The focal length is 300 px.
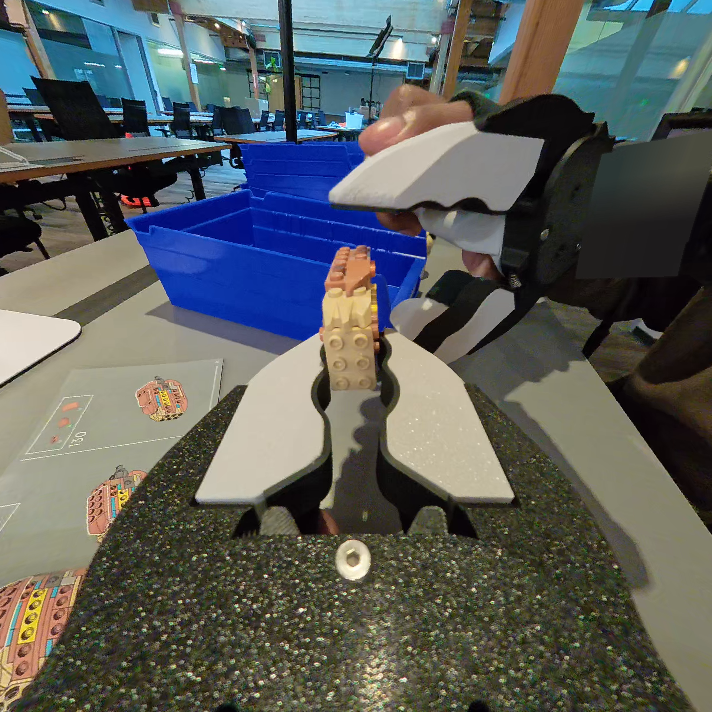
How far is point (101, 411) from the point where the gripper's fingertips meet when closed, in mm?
233

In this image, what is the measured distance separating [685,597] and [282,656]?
0.850 feet

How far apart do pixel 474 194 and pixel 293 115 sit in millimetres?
1563

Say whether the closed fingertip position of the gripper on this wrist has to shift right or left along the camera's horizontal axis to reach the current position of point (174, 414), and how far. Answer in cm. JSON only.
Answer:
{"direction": "left", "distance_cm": 14.7}

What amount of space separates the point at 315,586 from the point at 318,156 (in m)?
0.716

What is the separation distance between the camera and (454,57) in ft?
14.325

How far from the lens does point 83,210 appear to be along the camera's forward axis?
6.192 feet

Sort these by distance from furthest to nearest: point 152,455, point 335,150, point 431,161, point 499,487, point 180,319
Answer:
point 335,150 → point 180,319 → point 152,455 → point 431,161 → point 499,487

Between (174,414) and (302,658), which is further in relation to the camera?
(174,414)

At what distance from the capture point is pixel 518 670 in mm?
39

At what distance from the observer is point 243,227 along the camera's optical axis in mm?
465

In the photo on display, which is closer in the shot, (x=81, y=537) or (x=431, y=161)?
(x=431, y=161)

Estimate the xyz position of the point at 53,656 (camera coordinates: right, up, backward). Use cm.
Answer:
(-4.4, -4.4, -4.3)

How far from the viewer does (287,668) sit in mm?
39

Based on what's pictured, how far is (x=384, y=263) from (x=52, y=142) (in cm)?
270.2

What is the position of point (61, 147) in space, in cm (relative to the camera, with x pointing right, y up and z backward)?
(-173.9, 123.1, -176.5)

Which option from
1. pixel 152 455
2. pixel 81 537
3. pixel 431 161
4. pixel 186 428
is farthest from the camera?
pixel 186 428

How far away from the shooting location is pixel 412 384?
9.4 cm

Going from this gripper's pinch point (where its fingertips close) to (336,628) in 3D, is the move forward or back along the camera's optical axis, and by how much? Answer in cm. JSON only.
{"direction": "back", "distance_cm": 10.2}

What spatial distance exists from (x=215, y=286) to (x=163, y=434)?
16.6 cm

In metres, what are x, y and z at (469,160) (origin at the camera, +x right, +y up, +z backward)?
(0.041, 0.071, -0.108)

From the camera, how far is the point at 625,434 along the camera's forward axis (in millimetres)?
265

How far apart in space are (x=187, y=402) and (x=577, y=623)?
0.905 ft

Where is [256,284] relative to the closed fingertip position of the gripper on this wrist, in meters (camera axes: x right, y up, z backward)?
(-0.099, 0.063, -0.156)

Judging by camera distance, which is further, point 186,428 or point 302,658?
point 186,428

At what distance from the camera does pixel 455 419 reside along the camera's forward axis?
0.082 metres

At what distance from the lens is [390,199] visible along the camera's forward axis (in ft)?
0.332
